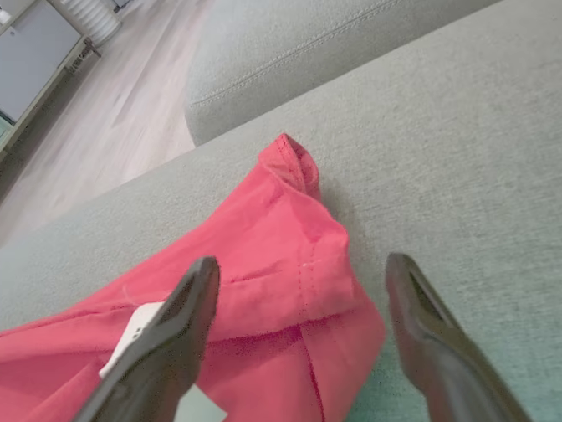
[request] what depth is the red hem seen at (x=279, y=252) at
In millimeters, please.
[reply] 164 mm or so.
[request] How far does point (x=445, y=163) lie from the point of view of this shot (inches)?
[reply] Looks like 7.6 in.
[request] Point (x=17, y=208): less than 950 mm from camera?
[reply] no
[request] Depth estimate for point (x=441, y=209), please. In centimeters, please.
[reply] Somewhere near 17.9 cm.
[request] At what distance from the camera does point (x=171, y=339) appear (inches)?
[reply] About 3.2 in from the camera.
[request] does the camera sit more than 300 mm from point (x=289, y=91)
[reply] yes
